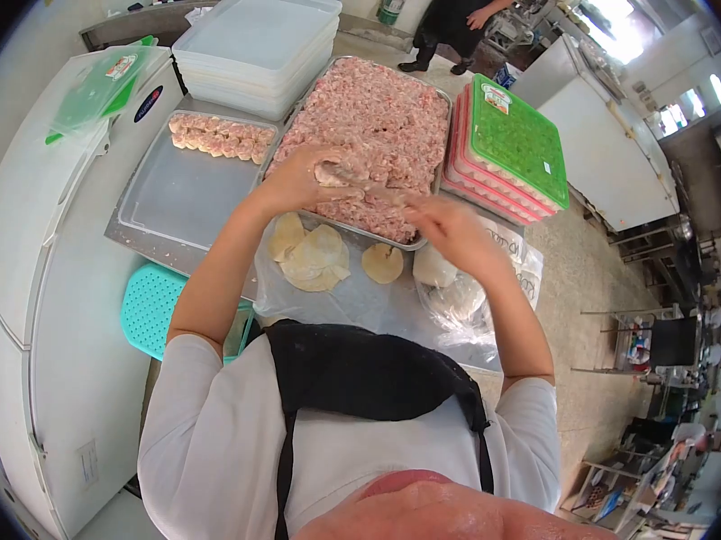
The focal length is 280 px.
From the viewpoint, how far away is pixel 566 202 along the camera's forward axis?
50.1 cm

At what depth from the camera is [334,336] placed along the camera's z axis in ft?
0.98

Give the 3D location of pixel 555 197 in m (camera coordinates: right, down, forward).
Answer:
(0.433, -0.164, 0.492)

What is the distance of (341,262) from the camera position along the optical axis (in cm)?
54.2

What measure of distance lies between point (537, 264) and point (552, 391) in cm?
35.6

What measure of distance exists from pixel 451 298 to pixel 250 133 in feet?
1.75

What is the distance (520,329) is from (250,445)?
31.9 centimetres

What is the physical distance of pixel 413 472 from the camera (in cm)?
8.9

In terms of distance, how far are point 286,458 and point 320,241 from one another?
41.7 centimetres

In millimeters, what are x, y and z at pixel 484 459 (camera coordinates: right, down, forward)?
(113, 174, 191)

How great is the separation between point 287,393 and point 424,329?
39.7cm

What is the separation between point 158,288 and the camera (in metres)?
0.66

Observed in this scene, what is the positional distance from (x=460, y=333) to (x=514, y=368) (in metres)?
0.20

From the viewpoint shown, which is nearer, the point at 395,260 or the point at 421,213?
the point at 421,213

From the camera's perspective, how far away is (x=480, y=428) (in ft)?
0.73

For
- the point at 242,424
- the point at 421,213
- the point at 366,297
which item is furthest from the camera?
the point at 366,297

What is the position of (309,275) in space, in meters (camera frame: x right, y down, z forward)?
(-0.095, 0.011, 0.512)

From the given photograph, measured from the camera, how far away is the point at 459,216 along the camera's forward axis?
0.958 feet

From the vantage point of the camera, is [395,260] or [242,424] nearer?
[242,424]

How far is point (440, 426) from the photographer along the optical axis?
0.22 m

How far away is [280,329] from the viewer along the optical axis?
284 millimetres

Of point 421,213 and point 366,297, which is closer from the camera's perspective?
point 421,213

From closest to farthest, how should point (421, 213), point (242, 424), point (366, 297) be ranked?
point (242, 424)
point (421, 213)
point (366, 297)
